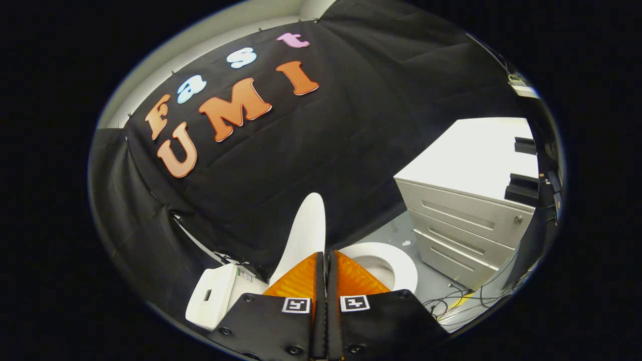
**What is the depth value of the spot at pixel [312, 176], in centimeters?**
100.3 cm or so.

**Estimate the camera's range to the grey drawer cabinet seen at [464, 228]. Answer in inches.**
Maybe 11.4 in.

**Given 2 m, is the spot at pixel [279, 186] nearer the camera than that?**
yes

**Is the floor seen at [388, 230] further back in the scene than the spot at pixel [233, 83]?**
yes

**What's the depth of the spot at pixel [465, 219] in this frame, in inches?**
Roughly 10.8 in from the viewpoint.

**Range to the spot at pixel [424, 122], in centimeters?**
The depth is 95.3 cm.

